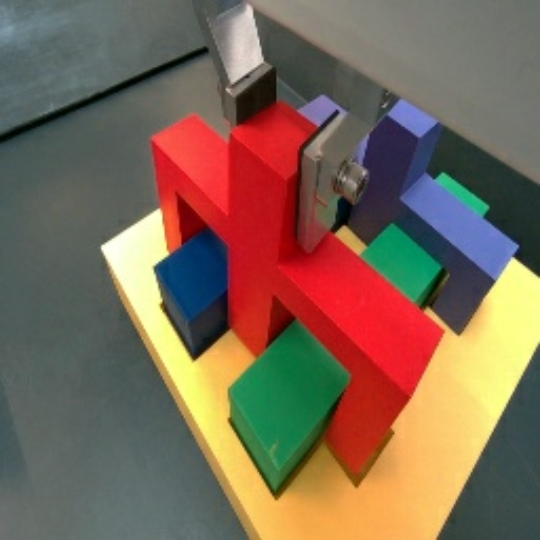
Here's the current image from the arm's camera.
**Could you estimate how far the point at (x=365, y=492) is from the camera, in cm? Tell me briefly.**
Somewhere near 16.3 cm.

**Depth to the point at (x=408, y=95), please. I need it in cm. Answer in a sentence.**
I'd estimate 6.5 cm.

**Between the point at (x=70, y=249) and the point at (x=161, y=353), which is further from where the shot was taken? Tell me briefly.**
The point at (x=70, y=249), by depth.

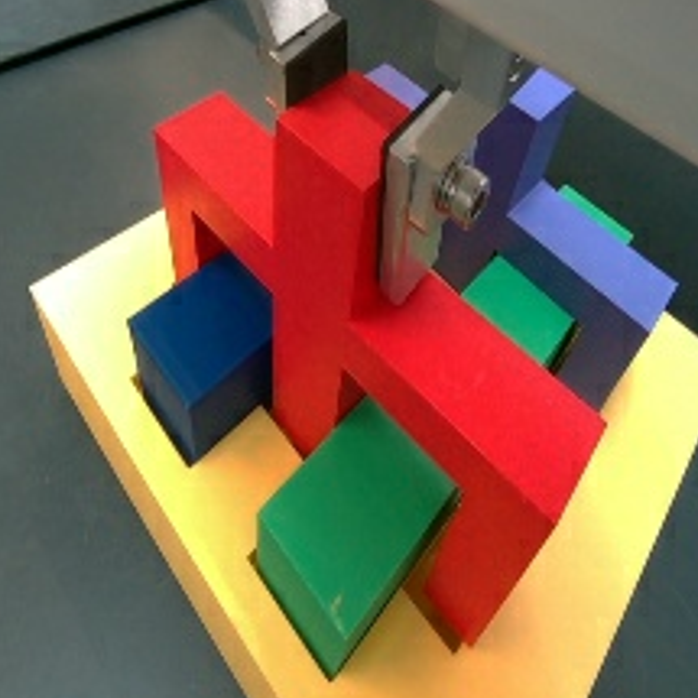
**Could you estimate how far the point at (x=102, y=585) is from the camera, in cm? Tell me briefly.**
Somewhere near 20.8 cm.

**Depth to the point at (x=323, y=24), please. I need it in cm. Answer in a sentence.**
I'd estimate 12.6 cm.

**Between the point at (x=212, y=508) and the point at (x=73, y=193), which is further from where the shot was taken? Tell me briefly.**
The point at (x=73, y=193), by depth.

